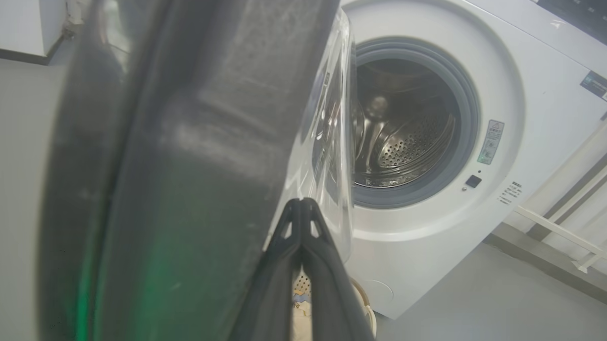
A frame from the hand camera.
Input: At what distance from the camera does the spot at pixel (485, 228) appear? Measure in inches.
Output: Somewhere near 19.0 in.
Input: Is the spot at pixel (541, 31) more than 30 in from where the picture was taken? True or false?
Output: False.
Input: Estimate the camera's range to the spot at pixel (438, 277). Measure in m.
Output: 0.563 m from the camera.
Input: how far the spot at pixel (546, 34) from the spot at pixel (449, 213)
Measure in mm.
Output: It comes to 341 mm.
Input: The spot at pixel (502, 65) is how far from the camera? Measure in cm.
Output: Maybe 36.7 cm.
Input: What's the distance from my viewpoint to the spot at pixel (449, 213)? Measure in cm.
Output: The spot at pixel (449, 213) sits about 50.4 cm away.
